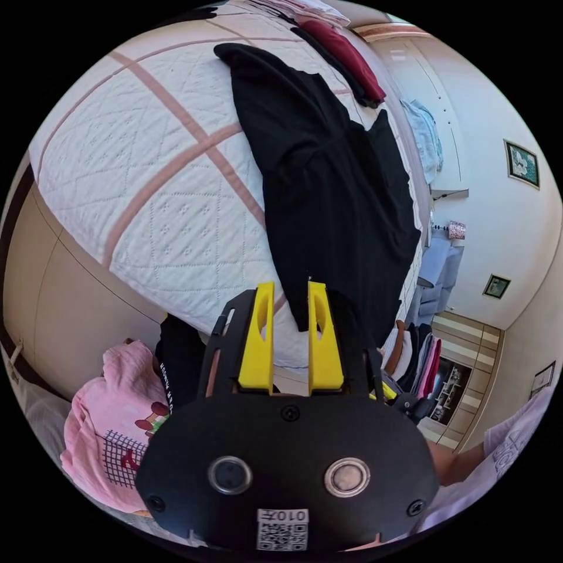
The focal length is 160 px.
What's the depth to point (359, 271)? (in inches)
roughly 13.3 in

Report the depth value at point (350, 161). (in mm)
roughly 253 mm

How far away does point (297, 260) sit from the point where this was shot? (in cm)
roughly 22.3 cm

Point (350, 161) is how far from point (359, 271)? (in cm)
roughly 23.3 cm

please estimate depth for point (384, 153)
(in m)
roughly 0.357 m

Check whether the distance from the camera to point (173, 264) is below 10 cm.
no

